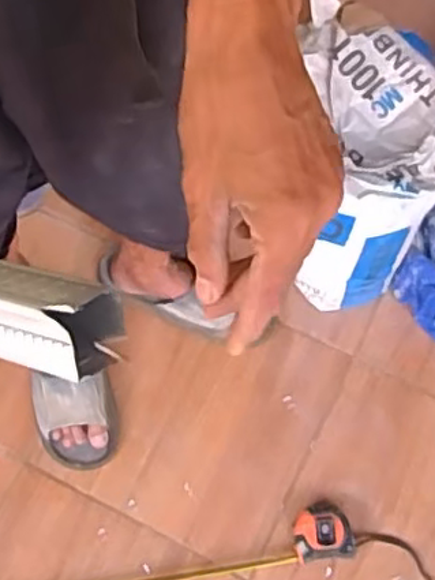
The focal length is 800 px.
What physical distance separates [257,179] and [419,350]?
1.033 meters

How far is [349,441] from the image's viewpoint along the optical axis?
1.292m

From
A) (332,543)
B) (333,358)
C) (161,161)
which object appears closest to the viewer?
(161,161)

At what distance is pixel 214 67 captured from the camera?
370 mm

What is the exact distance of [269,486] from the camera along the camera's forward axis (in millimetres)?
1267

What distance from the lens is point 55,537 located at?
123.5 cm

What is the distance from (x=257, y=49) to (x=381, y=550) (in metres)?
1.019

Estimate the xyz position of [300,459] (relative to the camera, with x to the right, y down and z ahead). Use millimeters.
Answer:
(134, 274, 1284)

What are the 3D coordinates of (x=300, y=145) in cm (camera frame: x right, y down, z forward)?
(3.9, -6.8, 38.1)

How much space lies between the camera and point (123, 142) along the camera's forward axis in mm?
674

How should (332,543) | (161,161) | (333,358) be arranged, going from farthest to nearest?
(333,358)
(332,543)
(161,161)

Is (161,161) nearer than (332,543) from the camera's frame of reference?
Yes

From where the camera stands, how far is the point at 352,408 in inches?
51.70

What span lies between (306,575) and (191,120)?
0.977 meters

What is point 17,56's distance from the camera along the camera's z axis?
52.2 centimetres

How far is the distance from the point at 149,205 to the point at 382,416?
0.705 metres

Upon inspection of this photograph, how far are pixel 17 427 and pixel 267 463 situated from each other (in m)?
0.410

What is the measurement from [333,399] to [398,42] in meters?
0.563

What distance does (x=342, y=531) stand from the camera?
119.4 centimetres

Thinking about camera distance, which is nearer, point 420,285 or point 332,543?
point 332,543

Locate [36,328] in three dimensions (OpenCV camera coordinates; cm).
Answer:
(-6.8, 1.4, 29.6)

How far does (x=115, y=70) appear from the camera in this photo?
597 mm
